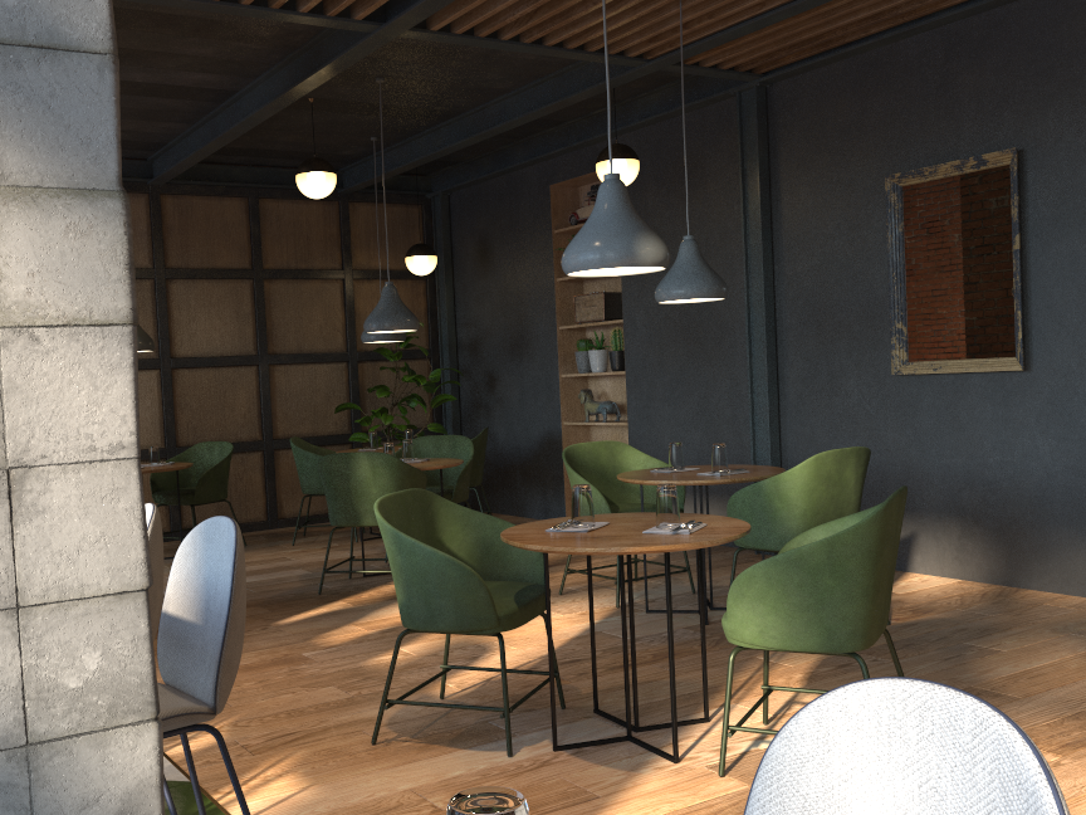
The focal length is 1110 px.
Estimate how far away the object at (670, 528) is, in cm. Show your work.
Opposite edges: (643, 531), (705, 526)
Physical size ≈ 19.8 cm
Size in the image = √((705 − 643)² + (531 − 526)²) = 62 px
Distance from the camera = focal length × physical size ÷ size in the image = 1110 × 19.8 ÷ 62 = 354.5 cm
